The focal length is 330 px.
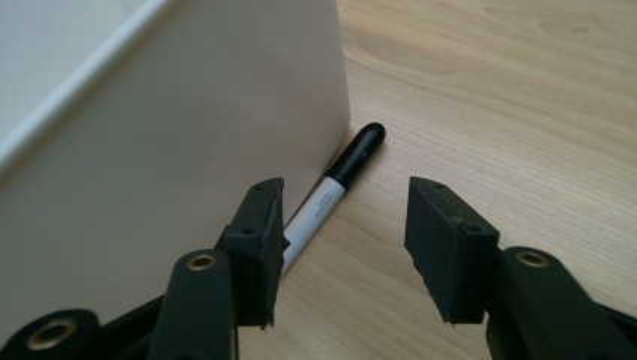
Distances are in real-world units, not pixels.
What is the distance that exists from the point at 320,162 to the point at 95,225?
124 mm

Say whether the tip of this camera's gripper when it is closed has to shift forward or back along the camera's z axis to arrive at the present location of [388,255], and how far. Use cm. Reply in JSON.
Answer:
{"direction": "forward", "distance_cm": 6.9}

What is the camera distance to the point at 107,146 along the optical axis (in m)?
0.063

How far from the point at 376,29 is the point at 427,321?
0.673 feet

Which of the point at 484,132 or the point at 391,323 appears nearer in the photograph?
the point at 391,323

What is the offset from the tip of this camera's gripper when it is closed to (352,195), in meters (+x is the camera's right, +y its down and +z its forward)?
(0.012, 0.003, 0.085)

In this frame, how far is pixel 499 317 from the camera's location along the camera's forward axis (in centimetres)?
6.6

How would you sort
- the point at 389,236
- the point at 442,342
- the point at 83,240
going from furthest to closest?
the point at 389,236, the point at 442,342, the point at 83,240

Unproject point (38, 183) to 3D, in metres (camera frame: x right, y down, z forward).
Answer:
(-0.057, 0.001, 0.066)

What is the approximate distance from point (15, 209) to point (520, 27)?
28.1 cm

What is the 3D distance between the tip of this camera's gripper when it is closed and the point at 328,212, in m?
0.078

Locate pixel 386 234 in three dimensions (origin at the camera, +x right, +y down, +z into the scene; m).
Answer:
(0.039, 0.031, 0.185)

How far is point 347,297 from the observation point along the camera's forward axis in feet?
0.578

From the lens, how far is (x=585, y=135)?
0.615 feet

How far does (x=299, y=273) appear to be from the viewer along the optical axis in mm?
185

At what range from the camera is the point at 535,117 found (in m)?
0.197

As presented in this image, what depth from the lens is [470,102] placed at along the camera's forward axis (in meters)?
0.209

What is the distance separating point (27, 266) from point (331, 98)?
0.128 meters

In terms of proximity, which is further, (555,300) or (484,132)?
(484,132)

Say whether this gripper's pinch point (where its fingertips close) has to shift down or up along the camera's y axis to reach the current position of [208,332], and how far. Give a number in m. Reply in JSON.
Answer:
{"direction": "down", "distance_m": 0.017}

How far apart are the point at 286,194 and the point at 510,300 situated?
118 mm

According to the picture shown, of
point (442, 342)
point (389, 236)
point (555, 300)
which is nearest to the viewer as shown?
point (555, 300)

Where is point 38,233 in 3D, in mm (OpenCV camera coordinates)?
(-61, 12, 71)

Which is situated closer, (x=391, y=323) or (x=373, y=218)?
(x=391, y=323)

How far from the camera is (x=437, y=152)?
0.200 meters

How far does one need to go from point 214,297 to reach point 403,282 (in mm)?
138

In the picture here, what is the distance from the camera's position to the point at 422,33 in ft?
0.782
